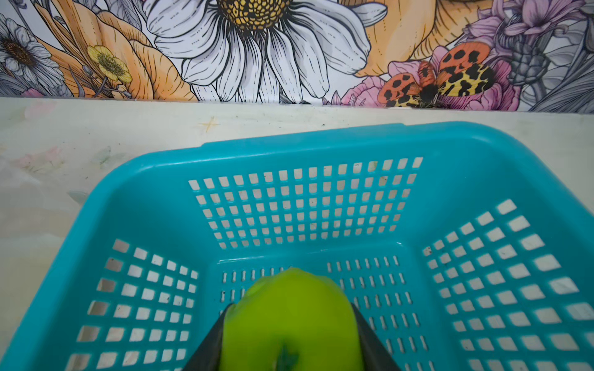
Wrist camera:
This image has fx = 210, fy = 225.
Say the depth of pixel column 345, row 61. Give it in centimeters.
30.3
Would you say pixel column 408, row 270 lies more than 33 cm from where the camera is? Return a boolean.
False
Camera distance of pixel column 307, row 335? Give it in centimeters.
6.8
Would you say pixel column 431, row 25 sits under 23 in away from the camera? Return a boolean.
True
